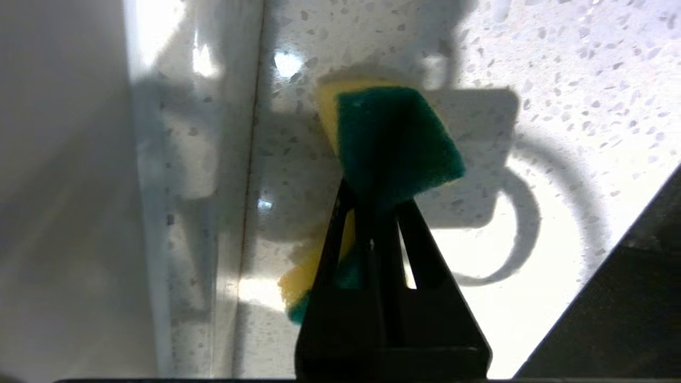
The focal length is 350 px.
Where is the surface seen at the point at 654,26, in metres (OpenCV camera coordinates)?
(0.100, -0.055, 0.110)

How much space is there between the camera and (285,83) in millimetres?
121

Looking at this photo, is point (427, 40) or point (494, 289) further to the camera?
point (494, 289)

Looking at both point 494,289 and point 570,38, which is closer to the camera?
point 570,38

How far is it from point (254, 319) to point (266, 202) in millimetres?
74

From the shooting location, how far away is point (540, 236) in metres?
0.154

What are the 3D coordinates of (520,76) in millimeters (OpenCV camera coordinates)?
(62, -41, 118)

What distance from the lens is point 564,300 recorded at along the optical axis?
0.549ft

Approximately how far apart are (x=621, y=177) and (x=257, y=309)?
176 mm

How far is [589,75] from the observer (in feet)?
0.386

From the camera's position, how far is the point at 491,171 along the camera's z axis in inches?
5.43

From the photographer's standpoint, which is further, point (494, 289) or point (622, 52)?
point (494, 289)

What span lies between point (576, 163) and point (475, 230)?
47 millimetres

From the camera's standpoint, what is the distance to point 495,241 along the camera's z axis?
156 millimetres

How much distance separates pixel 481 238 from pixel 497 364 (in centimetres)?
8.1

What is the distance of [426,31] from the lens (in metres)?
0.111

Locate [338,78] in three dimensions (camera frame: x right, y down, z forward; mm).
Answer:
(-1, -41, 120)

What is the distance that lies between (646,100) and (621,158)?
0.075 ft

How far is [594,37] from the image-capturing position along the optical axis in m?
0.111

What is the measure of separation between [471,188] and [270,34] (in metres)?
0.096

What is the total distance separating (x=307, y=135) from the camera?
13.3 centimetres
